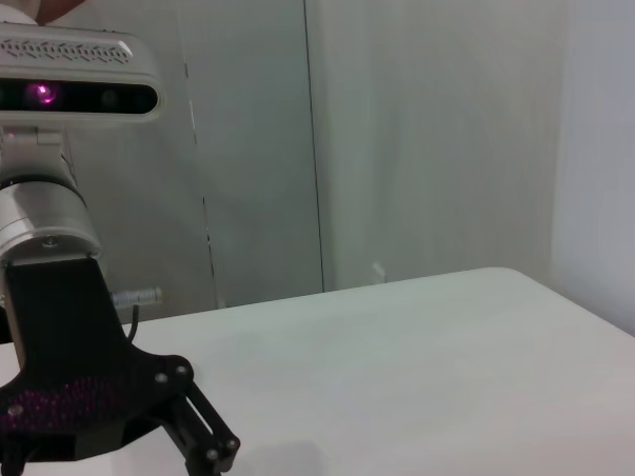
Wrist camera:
Could you estimate how far the point at (x=294, y=63) is from the camera?
Options: 4.21 m | 6.33 m | 2.79 m | 1.86 m
1.86 m
Tell me the distance from the viewpoint to the point at (x=394, y=272).
Options: 3.15 m | 1.48 m | 2.16 m
1.48 m
From the camera, how far is the point at (x=316, y=119)?
Options: 4.03 m | 1.88 m
1.88 m
Can you measure the point at (x=0, y=383) to the point at (x=316, y=119)?
Options: 1.43 m | 0.35 m | 0.71 m
1.43 m
For this image, determine the depth of the point at (x=92, y=252).
Options: 0.32 m | 0.54 m
0.32 m
